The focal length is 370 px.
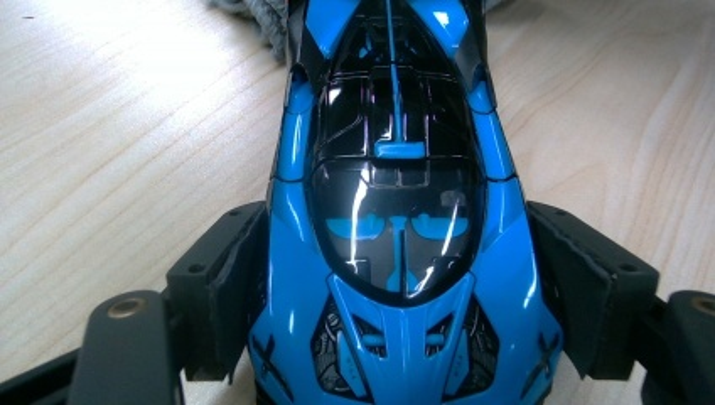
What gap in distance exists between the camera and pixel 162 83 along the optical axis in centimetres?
14.5

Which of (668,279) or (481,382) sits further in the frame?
(668,279)

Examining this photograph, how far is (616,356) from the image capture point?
0.215 ft

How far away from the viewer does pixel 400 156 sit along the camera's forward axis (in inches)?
3.13

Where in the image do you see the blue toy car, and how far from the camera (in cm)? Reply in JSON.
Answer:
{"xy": [397, 210], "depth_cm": 7.6}

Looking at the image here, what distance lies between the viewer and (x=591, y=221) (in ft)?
0.38

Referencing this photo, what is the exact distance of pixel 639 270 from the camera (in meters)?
0.06

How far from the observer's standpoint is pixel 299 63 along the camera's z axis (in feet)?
0.32

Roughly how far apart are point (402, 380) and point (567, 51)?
15.8cm

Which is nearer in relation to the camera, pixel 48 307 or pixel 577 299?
pixel 577 299

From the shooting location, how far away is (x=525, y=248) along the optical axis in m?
0.07

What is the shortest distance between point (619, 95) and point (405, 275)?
13.3 centimetres

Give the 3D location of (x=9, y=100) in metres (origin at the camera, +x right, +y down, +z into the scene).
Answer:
(-0.134, -0.039, 0.140)

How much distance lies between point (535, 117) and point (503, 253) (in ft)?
0.28

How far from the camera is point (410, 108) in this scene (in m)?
0.08

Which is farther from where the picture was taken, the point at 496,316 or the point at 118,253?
the point at 118,253

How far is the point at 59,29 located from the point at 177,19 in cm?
5.1

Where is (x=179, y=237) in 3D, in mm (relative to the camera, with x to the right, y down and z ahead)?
(-55, 11, 112)
